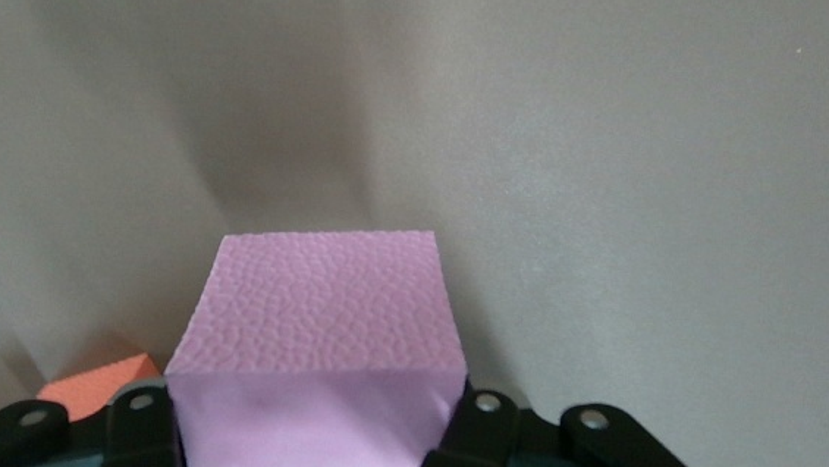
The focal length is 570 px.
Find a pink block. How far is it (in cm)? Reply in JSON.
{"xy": [319, 369], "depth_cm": 10.8}
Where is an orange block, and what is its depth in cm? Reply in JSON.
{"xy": [84, 392], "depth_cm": 26.6}
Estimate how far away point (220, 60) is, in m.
0.23
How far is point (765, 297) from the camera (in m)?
0.25
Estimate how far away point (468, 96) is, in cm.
22.7
